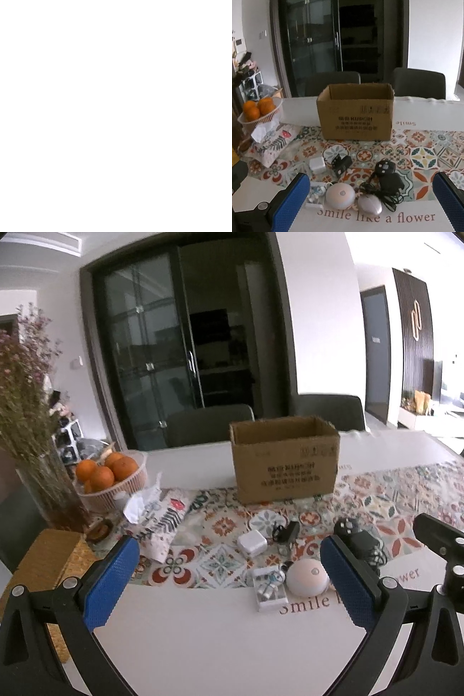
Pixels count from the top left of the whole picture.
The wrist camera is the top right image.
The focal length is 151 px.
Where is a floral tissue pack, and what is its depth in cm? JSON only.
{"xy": [275, 143], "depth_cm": 43.5}
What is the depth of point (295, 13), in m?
1.20
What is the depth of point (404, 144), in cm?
49.9
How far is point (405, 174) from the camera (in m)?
0.40
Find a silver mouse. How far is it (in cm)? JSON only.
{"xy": [370, 204], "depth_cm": 30.1}
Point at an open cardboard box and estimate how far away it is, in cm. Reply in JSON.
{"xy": [355, 117], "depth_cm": 45.1}
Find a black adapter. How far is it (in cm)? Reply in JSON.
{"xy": [341, 163], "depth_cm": 40.2}
